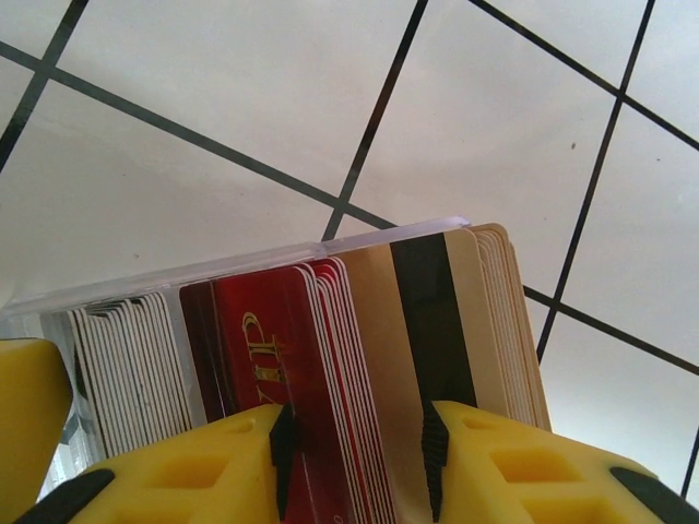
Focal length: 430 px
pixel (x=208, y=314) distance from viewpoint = 0.104 metres
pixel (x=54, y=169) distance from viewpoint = 0.129 metres
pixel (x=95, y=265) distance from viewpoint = 0.132 metres
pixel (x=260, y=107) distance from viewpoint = 0.147 metres
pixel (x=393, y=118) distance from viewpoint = 0.160 metres
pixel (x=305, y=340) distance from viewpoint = 0.084 metres
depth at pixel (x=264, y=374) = 0.094 metres
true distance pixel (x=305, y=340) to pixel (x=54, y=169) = 0.102 metres
